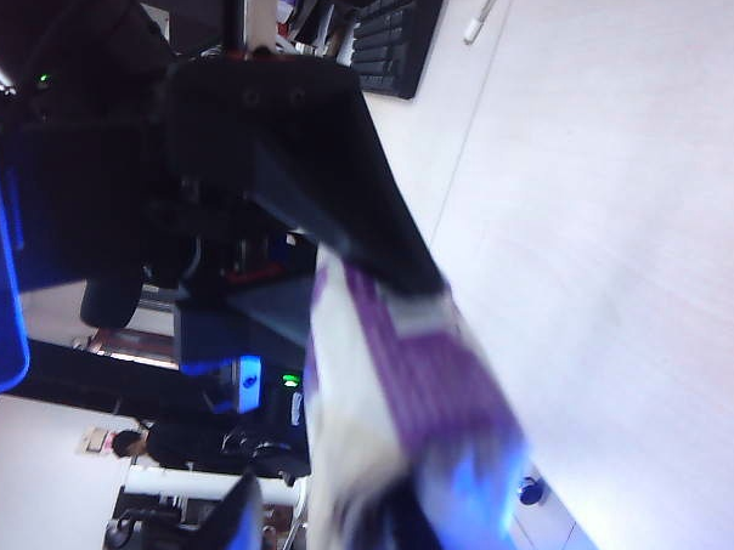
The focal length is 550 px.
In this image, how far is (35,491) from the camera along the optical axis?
4.38m

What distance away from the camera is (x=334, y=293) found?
5.05 inches

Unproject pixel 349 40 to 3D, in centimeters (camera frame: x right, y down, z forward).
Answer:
(-3.7, -49.6, 116.6)

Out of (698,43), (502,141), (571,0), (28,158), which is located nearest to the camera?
(28,158)

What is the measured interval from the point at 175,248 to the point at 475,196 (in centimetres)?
32.0

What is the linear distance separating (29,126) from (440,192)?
0.42 meters

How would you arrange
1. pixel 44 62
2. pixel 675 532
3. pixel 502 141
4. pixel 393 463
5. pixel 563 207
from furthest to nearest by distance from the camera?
pixel 502 141, pixel 563 207, pixel 675 532, pixel 44 62, pixel 393 463

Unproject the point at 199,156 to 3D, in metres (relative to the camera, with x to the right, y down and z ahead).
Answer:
(-0.045, -0.032, 0.151)

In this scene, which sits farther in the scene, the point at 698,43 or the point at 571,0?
the point at 571,0

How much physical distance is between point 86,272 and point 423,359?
12.3cm

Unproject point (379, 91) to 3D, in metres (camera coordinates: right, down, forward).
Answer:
(0.018, -0.262, 0.786)

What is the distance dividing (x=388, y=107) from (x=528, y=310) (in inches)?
20.68

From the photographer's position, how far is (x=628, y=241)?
28.2 cm

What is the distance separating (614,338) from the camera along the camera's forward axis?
0.28m

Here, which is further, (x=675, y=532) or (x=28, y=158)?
(x=675, y=532)

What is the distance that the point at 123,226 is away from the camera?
179 mm

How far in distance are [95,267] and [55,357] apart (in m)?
0.32

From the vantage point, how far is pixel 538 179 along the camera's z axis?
1.227 feet

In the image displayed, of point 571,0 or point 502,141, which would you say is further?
point 502,141

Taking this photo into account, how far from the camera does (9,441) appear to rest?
14.764 ft

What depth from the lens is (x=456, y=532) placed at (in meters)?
0.09

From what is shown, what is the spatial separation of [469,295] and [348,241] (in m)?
0.32

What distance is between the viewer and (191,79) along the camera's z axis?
0.475 ft
